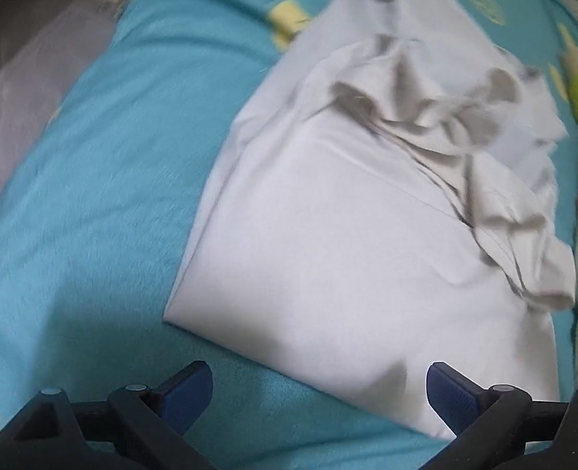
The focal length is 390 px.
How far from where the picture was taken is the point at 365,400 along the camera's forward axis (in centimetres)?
18.9

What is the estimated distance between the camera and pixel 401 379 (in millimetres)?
196

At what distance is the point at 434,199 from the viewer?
0.741 feet

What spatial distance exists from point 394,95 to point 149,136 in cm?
13.6

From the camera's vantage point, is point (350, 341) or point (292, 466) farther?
point (350, 341)

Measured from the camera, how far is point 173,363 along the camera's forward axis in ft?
0.546

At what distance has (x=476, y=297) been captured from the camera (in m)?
0.226

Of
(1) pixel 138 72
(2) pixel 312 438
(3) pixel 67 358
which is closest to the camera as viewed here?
(3) pixel 67 358

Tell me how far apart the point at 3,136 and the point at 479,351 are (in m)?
0.711

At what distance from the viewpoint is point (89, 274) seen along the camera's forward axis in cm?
16.6

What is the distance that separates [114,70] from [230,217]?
0.130m

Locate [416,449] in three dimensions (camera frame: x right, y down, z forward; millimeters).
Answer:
(73, 124, 193)

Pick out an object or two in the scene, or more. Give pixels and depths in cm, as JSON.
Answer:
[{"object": "teal bed sheet", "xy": [98, 202], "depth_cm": 17.9}, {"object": "white shirt", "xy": [368, 235], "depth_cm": 21.3}]

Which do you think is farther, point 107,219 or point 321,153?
point 321,153

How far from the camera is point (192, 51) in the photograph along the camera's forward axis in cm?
22.1

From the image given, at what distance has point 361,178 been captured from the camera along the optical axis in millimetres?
219

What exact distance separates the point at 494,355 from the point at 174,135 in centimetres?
24.2

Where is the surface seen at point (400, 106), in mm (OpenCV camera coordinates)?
(61, -74, 206)
